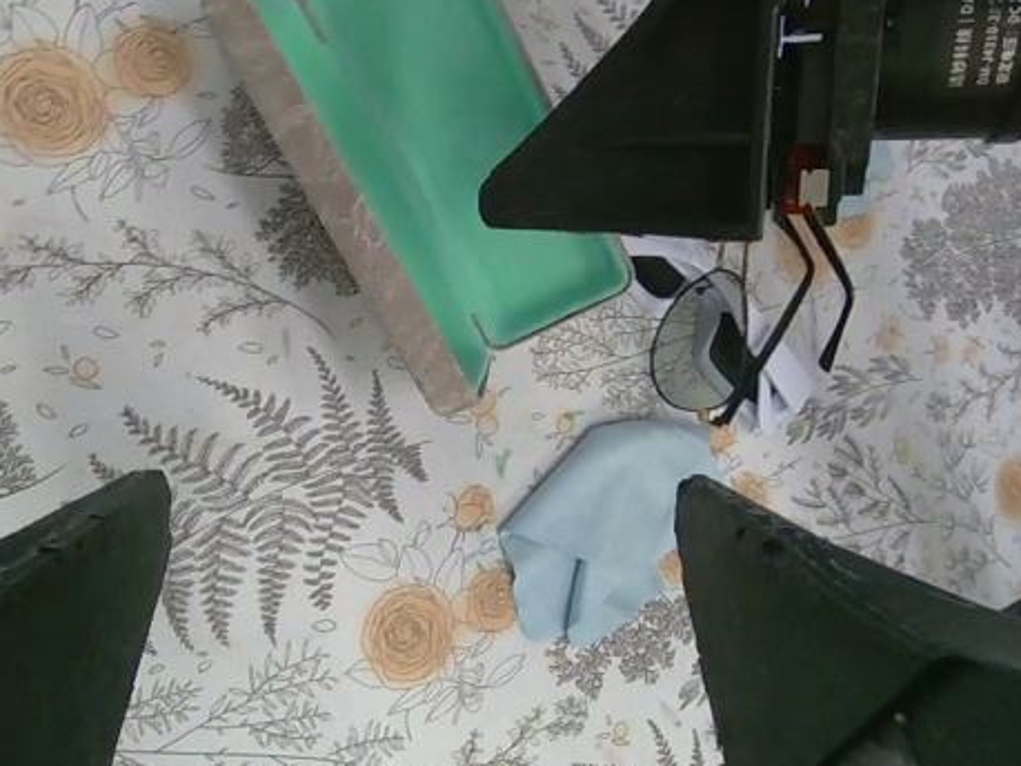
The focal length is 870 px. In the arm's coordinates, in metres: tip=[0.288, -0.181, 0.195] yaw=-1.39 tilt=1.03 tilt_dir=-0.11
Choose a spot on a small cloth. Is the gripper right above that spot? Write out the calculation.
Small cloth: at (586, 544)
Spot straight below the gripper: (201, 476)
Offset right in the picture ≈ 0.166 m
Offset up in the picture ≈ -0.028 m
Picture right, in the arm's axes = (cos(yaw), sin(yaw)) = (cos(-1.39), sin(-1.39)) = (0.180, -0.984)
Picture up, in the arm's axes = (-sin(yaw), cos(yaw)) = (0.984, 0.180)
Move = offset right × picture right + offset up × picture up = 0.166 × (0.180, -0.984) + (-0.028) × (0.984, 0.180) = (0.002, -0.168) m
Target = tip + move = (0.288, -0.181) + (0.002, -0.168) = (0.290, -0.349) m
Length of the move = √(0.002² + (-0.168)²) = 0.168 m
Lined up (within 0.02 m)? 0.168 ≥ 0.02, so no
